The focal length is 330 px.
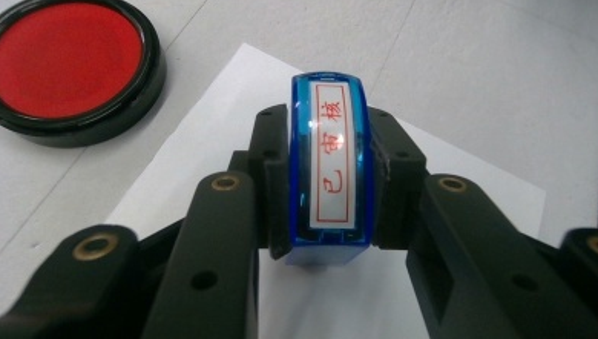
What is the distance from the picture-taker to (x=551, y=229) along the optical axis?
0.135 m

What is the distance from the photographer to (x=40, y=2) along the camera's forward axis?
13.7 centimetres

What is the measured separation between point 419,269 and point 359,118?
1.72 inches

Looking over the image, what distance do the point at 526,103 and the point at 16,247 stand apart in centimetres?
21.9

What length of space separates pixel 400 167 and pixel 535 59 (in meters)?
0.138

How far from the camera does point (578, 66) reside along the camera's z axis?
16.7 cm

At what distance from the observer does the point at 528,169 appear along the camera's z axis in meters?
0.144

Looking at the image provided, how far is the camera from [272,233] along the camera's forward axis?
9.3 cm

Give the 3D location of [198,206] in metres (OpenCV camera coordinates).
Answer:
(-0.021, 0.008, 0.070)

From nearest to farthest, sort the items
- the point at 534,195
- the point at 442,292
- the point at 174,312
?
1. the point at 174,312
2. the point at 442,292
3. the point at 534,195

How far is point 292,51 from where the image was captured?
155 millimetres

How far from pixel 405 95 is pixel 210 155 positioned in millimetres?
90

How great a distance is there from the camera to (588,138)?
0.153 metres

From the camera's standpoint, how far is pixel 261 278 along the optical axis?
11.9 centimetres

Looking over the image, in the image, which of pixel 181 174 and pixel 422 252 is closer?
pixel 422 252

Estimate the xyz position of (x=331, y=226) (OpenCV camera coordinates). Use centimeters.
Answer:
(0.9, 1.6, 9.3)

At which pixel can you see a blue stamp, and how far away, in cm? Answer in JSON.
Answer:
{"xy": [330, 167], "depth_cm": 9.3}

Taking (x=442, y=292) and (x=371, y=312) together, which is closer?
(x=442, y=292)
